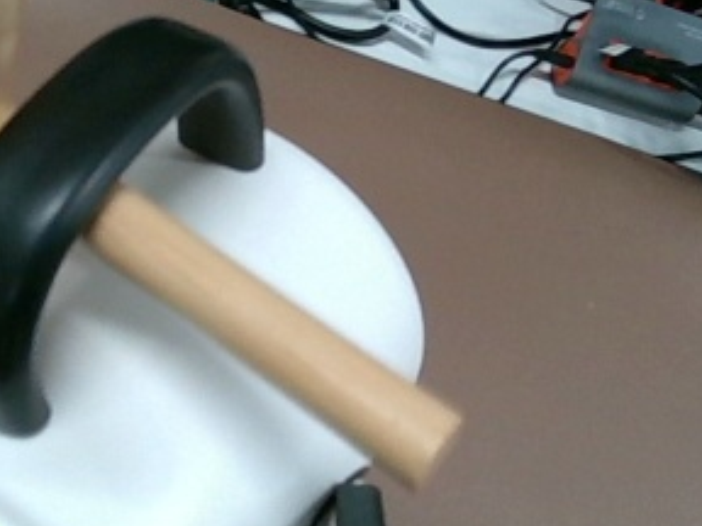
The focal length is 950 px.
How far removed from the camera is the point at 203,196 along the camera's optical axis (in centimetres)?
14.7

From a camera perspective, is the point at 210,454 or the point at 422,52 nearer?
the point at 210,454

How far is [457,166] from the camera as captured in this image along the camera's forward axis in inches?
21.31

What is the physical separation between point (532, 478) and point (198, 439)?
1.261 feet

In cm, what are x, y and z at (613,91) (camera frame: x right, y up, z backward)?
(16.3, 10.8, -59.6)

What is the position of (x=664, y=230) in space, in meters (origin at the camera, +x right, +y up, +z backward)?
(0.188, 0.021, -0.583)

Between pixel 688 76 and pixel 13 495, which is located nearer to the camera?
pixel 13 495

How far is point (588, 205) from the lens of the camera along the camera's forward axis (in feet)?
1.863

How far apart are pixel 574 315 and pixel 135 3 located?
11.60 inches

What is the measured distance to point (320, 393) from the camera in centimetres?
10.7

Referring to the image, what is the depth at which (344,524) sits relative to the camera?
14.9cm

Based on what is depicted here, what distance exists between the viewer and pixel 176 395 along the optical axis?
0.446 ft

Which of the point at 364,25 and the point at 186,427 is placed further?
the point at 364,25

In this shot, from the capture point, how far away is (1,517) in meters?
0.120

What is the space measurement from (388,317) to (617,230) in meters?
0.438

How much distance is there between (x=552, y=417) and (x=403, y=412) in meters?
0.422

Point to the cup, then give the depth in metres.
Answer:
(115,476), 0.128 metres

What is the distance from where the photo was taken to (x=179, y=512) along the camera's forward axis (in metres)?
0.132
